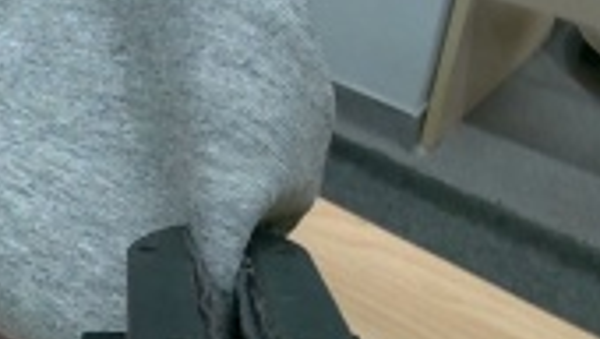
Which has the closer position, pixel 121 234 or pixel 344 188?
pixel 121 234

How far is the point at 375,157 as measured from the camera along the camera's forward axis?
1538 millimetres

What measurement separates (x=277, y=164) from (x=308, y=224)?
0.348 m

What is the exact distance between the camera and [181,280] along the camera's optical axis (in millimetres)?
91

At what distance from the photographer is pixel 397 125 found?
5.142ft

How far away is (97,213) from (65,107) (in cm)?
2.2

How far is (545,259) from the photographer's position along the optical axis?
4.405ft

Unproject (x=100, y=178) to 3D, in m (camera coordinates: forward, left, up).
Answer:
(0.118, 0.031, -0.001)

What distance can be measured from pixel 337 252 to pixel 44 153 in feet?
1.070

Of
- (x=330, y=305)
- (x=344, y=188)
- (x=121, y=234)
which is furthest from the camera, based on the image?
(x=344, y=188)

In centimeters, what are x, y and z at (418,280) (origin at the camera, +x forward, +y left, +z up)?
(42.5, -6.1, -6.0)

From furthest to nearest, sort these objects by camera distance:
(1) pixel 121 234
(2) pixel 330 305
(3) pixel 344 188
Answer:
(3) pixel 344 188, (1) pixel 121 234, (2) pixel 330 305

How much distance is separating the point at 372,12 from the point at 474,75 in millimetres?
258

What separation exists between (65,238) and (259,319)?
3.8 centimetres

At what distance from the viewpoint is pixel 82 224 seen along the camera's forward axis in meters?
0.112

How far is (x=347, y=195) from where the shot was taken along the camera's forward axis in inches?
56.36

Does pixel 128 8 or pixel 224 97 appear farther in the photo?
pixel 128 8

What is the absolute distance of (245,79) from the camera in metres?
0.109

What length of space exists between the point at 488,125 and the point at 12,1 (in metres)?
1.577

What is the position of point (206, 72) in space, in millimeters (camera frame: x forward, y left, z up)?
(109, 13, 14)

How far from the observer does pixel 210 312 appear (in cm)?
9.5

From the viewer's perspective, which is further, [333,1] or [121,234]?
[333,1]

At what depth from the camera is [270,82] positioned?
0.364ft
